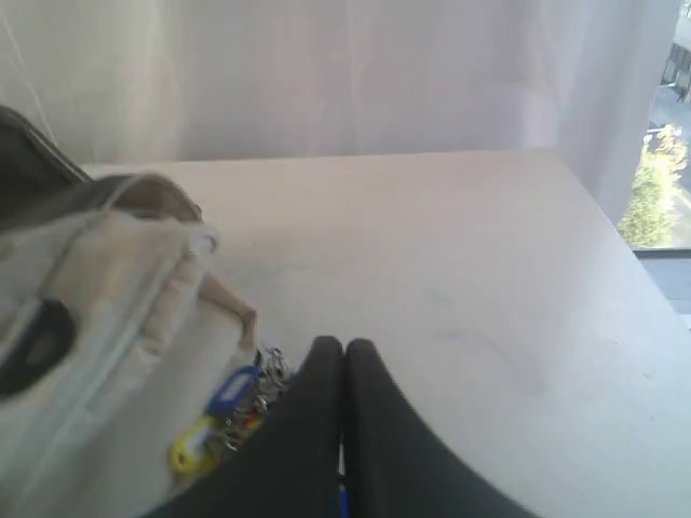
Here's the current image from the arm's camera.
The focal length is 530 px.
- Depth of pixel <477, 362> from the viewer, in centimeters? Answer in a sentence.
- In camera coordinates, pixel <477, 362> has a depth of 40.4 cm.
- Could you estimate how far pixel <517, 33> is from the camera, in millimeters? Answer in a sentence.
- The range from the camera to pixel <517, 33> is 691 mm.
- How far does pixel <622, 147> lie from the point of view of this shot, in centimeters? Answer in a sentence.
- The range from the camera to pixel <622, 147> is 77.3 cm.
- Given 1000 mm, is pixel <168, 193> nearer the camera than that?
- yes
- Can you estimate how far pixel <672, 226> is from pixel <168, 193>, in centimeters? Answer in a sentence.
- The straight-line distance between pixel <168, 193> and pixel <672, 226> is 166.6 cm.
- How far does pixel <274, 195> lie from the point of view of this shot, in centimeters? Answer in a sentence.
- From the viewpoint of this photo, pixel <274, 195> is 64.1 cm away.
